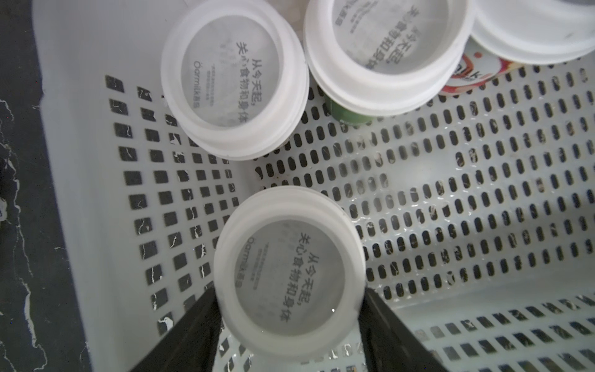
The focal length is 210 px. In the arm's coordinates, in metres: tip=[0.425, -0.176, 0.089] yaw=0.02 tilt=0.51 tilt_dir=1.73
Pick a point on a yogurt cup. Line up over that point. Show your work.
Yogurt cup: at (236, 76)
Going straight down, the gripper lands at: (291, 299)
Error right in the picture ≈ -0.026 m
Error up in the picture ≈ 0.100 m
Picture right, in the arm's axes = (cos(yaw), sin(yaw)) = (cos(0.02), sin(0.02)) = (1.000, 0.020)
Picture up, in the arm's axes = (-sin(yaw), cos(yaw)) = (-0.020, 1.000)
Move = error right × picture right + error up × picture up = -0.026 × (1.000, 0.020) + 0.100 × (-0.020, 1.000) = (-0.028, 0.099) m
Goal = tip + move = (0.425, -0.176) + (-0.028, 0.099) = (0.397, -0.077) m
Distance to move = √((-0.028)² + 0.099²) = 0.103 m
Lined up to begin with (within 0.02 m)? 0.103 ≥ 0.02, so no
